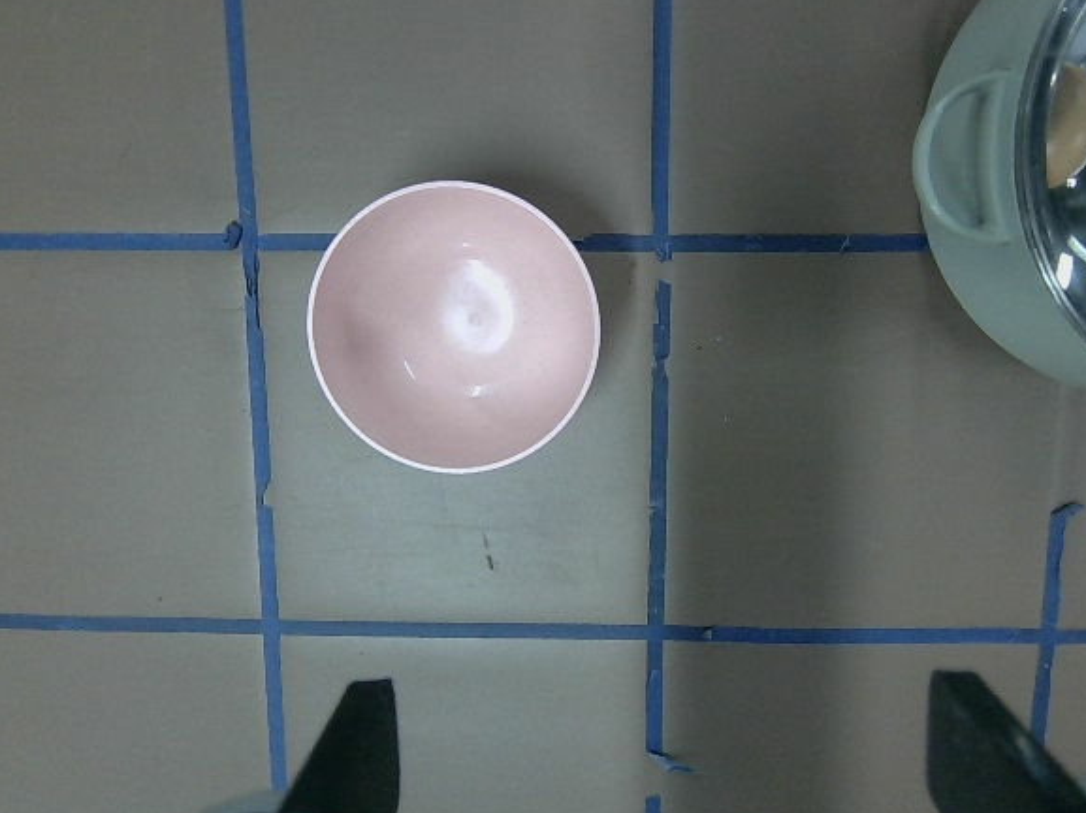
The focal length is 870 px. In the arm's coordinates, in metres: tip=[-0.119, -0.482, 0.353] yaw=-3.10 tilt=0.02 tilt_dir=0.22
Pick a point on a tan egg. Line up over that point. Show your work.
Tan egg: pixel (1075, 125)
Where the gripper would land: (626, 412)
Gap right in the image ≈ 0.213 m
Gap up in the image ≈ 0.145 m
Image right, in the arm's axes = (cos(yaw), sin(yaw)) = (cos(-3.10), sin(-3.10)) = (-0.999, -0.042)
Image up, in the arm's axes = (-sin(yaw), cos(yaw)) = (0.042, -0.999)
Move = gap right × image right + gap up × image up = 0.213 × (-0.999, -0.042) + 0.145 × (0.042, -0.999) = (-0.207, -0.154) m
Target = tip + move = (-0.119, -0.482) + (-0.207, -0.154) = (-0.326, -0.636) m
Distance to move = √((-0.207)² + (-0.154)²) = 0.258 m
Already lined up (within 0.02 m)? 0.258 ≥ 0.02, so no
